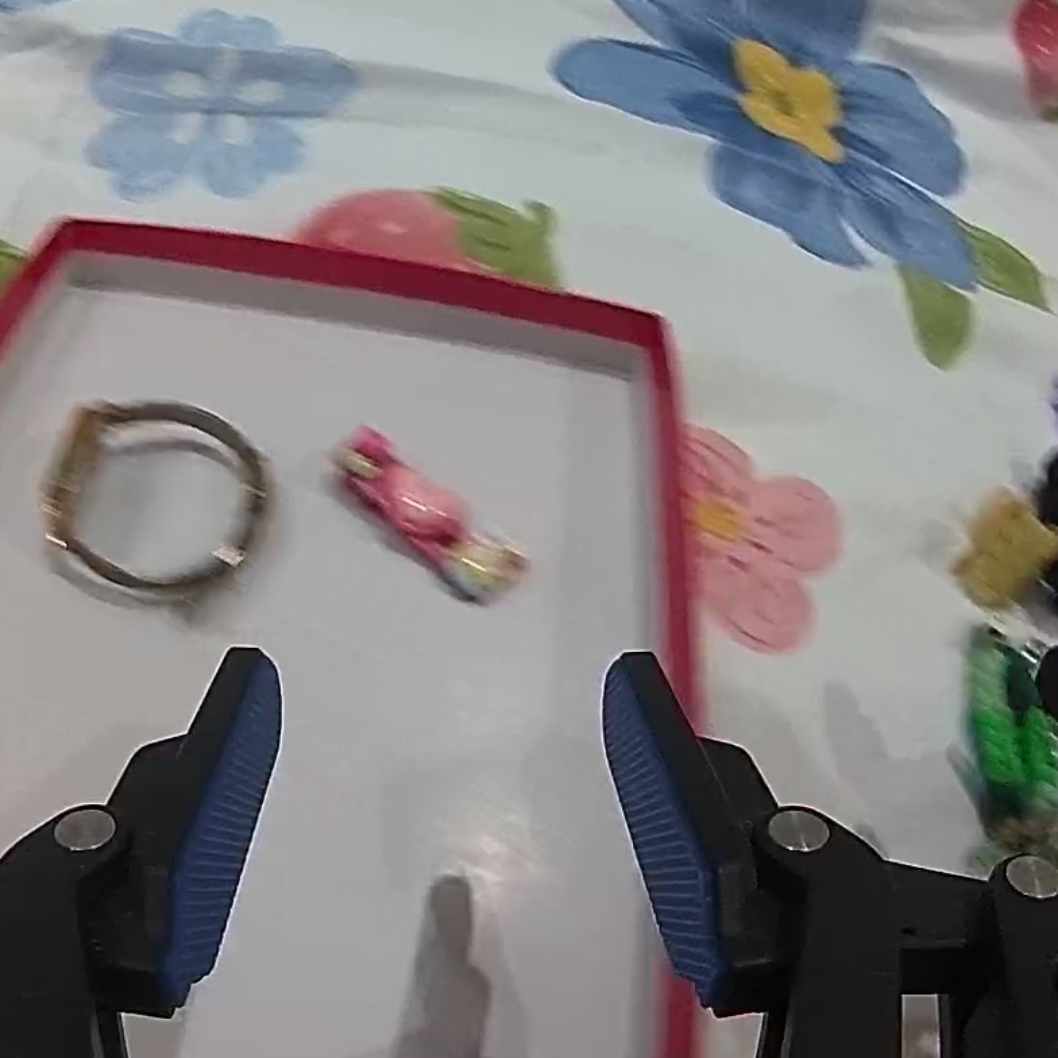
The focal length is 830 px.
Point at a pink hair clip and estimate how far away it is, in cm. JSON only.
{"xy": [475, 562], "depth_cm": 22.3}
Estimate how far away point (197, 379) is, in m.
0.251
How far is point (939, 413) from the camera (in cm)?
30.6
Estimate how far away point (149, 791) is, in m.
0.082
